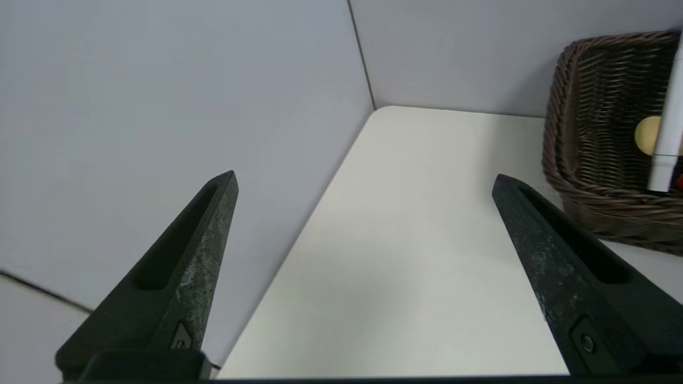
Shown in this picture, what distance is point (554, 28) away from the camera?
341 millimetres

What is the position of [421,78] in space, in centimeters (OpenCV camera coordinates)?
(10.8, -15.5, 46.0)

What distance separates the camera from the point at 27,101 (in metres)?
0.174

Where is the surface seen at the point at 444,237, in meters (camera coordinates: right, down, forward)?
(0.109, 0.045, 0.360)

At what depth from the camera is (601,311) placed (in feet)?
0.235

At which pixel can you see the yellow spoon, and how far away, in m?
(646, 135), 0.319 m

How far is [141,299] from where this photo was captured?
71 mm

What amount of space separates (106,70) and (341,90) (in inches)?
11.20

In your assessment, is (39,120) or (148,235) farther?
(148,235)

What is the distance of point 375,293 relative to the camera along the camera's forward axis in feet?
1.118

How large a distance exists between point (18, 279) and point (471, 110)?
0.474 m

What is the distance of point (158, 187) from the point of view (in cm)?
24.5

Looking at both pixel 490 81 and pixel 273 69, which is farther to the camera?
pixel 490 81

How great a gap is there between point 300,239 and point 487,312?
0.695 ft

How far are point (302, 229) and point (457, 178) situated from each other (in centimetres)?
19.2

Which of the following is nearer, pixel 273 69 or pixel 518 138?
pixel 273 69

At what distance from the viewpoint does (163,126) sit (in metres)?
0.240

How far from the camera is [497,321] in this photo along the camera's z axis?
11.62 inches
